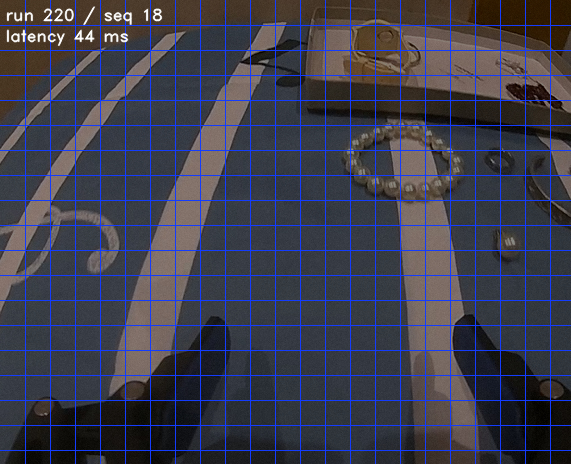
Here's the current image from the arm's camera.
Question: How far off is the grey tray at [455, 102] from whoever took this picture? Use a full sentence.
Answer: The estimated depth of the grey tray at [455, 102] from the camera is 209 mm.

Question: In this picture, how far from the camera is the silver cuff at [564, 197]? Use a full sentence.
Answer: The z-distance from the camera to the silver cuff at [564, 197] is 176 mm.

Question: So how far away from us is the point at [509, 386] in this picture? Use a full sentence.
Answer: The picture puts the point at [509, 386] at a depth of 65 mm.

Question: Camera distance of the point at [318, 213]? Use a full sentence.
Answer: The depth at the point at [318, 213] is 181 mm.

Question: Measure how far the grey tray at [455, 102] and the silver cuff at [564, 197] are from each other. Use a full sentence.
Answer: The grey tray at [455, 102] and the silver cuff at [564, 197] are 104 mm apart.

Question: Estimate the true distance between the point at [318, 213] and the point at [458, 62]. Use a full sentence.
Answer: The direct distance between the point at [318, 213] and the point at [458, 62] works out to 252 mm.

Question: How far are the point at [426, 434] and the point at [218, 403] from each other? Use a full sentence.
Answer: The direct distance between the point at [426, 434] and the point at [218, 403] works out to 85 mm.

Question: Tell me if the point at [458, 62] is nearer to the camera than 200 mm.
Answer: no

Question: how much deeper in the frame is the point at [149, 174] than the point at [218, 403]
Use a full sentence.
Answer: The depth of the point at [149, 174] exceeds that of the point at [218, 403] by 84 mm.

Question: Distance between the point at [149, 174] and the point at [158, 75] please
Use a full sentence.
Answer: The estimated distance from the point at [158, 75] to the point at [149, 174] is 153 mm.

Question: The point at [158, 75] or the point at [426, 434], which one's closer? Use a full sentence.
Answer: Of the point at [426, 434] and the point at [158, 75], the one in front from the camera's view is the point at [426, 434].

